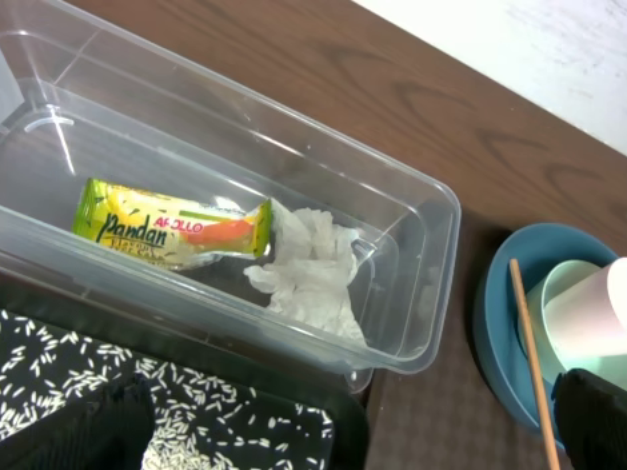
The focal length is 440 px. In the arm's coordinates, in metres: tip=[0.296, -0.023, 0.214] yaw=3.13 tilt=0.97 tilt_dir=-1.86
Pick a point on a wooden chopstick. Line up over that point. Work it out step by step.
Wooden chopstick: at (515, 266)
Going straight down, the gripper lands at: (220, 433)
Error right in the picture ≈ 0.241 m
Error up in the picture ≈ 0.147 m
Picture right, in the arm's axes = (cos(yaw), sin(yaw)) = (cos(3.13), sin(3.13)) = (-1.000, 0.012)
Picture up, in the arm's axes = (-sin(yaw), cos(yaw)) = (-0.012, -1.000)
Move = error right × picture right + error up × picture up = 0.241 × (-1.000, 0.012) + 0.147 × (-0.012, -1.000) = (-0.243, -0.144) m
New position = tip + move = (0.296, -0.023) + (-0.243, -0.144) = (0.053, -0.167) m
Distance to move = √((-0.243)² + (-0.144)²) = 0.282 m
Already lined up (within 0.02 m)? 0.282 ≥ 0.02, so no
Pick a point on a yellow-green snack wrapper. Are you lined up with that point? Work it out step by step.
Yellow-green snack wrapper: at (171, 231)
Going straight down, the gripper lands at: (220, 433)
Error right in the picture ≈ -0.054 m
Error up in the picture ≈ 0.131 m
Picture right, in the arm's axes = (cos(yaw), sin(yaw)) = (cos(3.13), sin(3.13)) = (-1.000, 0.012)
Picture up, in the arm's axes = (-sin(yaw), cos(yaw)) = (-0.012, -1.000)
Move = error right × picture right + error up × picture up = -0.054 × (-1.000, 0.012) + 0.131 × (-0.012, -1.000) = (0.052, -0.132) m
New position = tip + move = (0.296, -0.023) + (0.052, -0.132) = (0.348, -0.155) m
Distance to move = √(0.052² + (-0.132)²) = 0.142 m
Lined up (within 0.02 m)? 0.142 ≥ 0.02, so no
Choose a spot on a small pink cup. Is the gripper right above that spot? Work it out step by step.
Small pink cup: at (612, 318)
Going straight down, the gripper lands at: (220, 433)
Error right in the picture ≈ 0.262 m
Error up in the picture ≈ 0.081 m
Picture right, in the arm's axes = (cos(yaw), sin(yaw)) = (cos(3.13), sin(3.13)) = (-1.000, 0.012)
Picture up, in the arm's axes = (-sin(yaw), cos(yaw)) = (-0.012, -1.000)
Move = error right × picture right + error up × picture up = 0.262 × (-1.000, 0.012) + 0.081 × (-0.012, -1.000) = (-0.263, -0.078) m
New position = tip + move = (0.296, -0.023) + (-0.263, -0.078) = (0.033, -0.101) m
Distance to move = √((-0.263)² + (-0.078)²) = 0.274 m
Lined up (within 0.02 m)? 0.274 ≥ 0.02, so no
